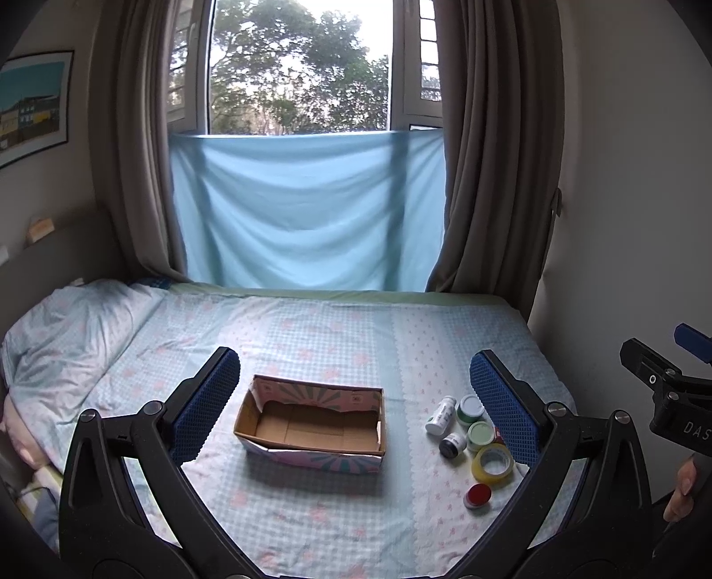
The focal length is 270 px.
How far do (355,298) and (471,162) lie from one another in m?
0.656

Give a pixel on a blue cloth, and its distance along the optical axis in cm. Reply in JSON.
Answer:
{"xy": [307, 214], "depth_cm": 117.5}

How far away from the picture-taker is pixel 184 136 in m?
0.989

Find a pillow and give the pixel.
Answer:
(66, 338)

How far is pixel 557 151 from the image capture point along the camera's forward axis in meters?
0.759

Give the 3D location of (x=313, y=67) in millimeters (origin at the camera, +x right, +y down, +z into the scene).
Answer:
(-179, -869, 910)

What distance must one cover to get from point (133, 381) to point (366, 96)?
1370 millimetres

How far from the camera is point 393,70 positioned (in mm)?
887

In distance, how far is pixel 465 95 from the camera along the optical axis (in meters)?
0.760

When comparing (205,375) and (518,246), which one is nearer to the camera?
(205,375)

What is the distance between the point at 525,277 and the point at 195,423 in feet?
4.023

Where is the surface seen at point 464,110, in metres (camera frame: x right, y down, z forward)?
(0.381, -0.570, 0.785)

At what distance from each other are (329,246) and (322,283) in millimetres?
197

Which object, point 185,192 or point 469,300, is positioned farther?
point 185,192

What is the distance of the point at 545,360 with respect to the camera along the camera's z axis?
736 millimetres

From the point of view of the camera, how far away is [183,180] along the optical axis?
1.094 metres

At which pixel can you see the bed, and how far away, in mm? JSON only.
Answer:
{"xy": [334, 329], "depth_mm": 897}

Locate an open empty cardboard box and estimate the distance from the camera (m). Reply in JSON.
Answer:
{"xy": [311, 422], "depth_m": 0.589}

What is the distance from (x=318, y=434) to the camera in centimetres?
56.4

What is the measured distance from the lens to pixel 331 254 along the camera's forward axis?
125.9cm

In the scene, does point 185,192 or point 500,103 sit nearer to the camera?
point 500,103
